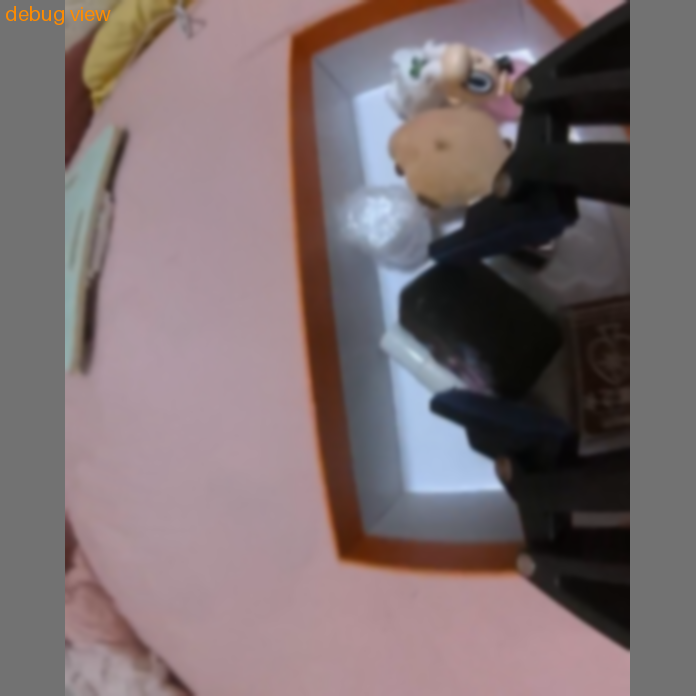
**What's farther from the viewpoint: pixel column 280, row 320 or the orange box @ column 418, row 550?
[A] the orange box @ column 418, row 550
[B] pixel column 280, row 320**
[B]

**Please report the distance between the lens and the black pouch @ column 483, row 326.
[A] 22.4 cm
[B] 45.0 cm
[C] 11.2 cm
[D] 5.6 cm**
[C]

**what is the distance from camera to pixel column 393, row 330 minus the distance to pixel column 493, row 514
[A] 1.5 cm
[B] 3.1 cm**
[B]

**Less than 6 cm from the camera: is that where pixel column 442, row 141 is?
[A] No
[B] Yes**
[A]

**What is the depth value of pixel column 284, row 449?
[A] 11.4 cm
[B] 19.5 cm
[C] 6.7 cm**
[B]

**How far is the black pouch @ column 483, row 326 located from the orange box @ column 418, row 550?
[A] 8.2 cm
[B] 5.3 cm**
[A]

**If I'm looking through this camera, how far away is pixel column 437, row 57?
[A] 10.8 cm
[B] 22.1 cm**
[A]

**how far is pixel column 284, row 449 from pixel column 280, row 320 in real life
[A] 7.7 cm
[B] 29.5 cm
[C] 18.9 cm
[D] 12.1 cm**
[A]

